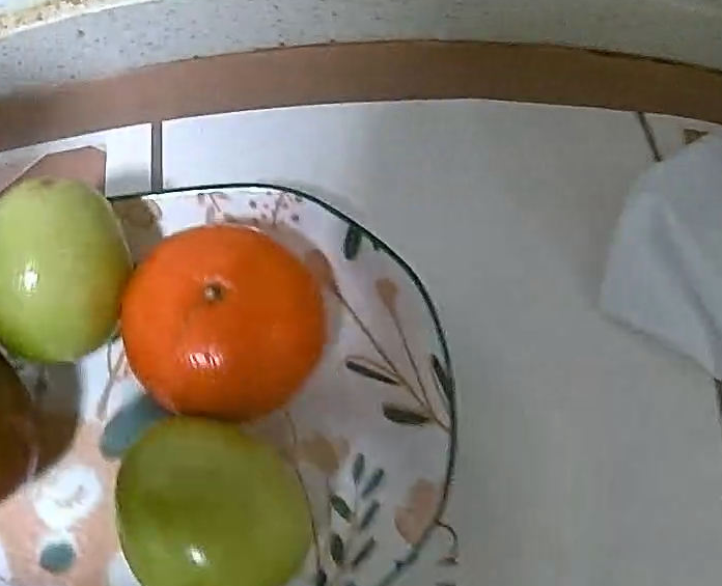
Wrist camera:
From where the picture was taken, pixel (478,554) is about 8.2 inches away.
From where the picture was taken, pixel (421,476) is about 7.6 inches away.
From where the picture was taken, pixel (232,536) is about 6.1 inches away.
